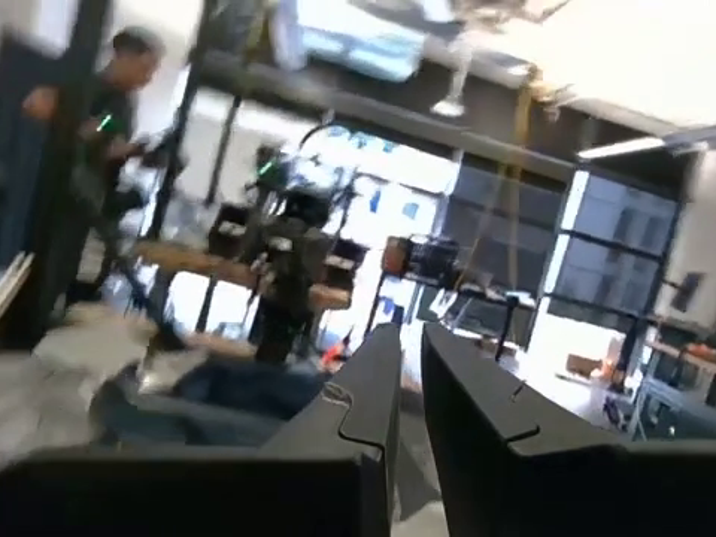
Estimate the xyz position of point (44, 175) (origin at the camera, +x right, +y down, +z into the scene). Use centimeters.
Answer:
(-43.1, -12.8, 67.3)

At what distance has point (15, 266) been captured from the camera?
676 millimetres

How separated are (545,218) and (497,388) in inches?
201.91

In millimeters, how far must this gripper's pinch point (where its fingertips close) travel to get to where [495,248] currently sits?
4967

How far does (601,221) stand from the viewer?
15.887 ft

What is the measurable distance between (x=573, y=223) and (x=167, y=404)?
5045mm

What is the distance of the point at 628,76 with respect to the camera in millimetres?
3878

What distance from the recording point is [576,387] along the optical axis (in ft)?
14.98

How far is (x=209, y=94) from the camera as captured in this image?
4.03 m

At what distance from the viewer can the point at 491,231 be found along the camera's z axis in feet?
15.94

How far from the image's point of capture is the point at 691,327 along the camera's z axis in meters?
3.46

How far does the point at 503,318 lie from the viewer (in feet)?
15.10

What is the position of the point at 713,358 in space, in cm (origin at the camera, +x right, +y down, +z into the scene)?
(231.7, 58.7, 305.9)

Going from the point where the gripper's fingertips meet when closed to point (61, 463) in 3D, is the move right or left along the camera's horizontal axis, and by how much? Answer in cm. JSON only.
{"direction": "left", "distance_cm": 3.5}

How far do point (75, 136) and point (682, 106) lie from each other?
15.423 ft

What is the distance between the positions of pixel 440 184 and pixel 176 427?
4.60 meters

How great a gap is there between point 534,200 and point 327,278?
15.169ft

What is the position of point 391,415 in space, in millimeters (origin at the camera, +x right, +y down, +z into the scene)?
(5, 20, 66)

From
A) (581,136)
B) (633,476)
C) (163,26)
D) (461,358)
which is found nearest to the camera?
(633,476)

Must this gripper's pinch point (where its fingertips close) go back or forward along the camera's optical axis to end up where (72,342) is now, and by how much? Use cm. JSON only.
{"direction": "forward", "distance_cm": 49.1}

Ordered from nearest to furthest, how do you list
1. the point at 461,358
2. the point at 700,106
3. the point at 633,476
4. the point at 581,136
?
1. the point at 633,476
2. the point at 461,358
3. the point at 700,106
4. the point at 581,136

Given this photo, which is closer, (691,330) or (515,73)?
(691,330)

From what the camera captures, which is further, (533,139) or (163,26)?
(533,139)

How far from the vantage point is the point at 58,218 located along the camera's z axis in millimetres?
686

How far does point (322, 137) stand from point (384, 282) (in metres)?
1.56

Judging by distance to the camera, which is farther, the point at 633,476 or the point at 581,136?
the point at 581,136

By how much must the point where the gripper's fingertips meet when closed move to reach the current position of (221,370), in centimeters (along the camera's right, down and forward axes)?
(-17.7, 10.4, 47.7)
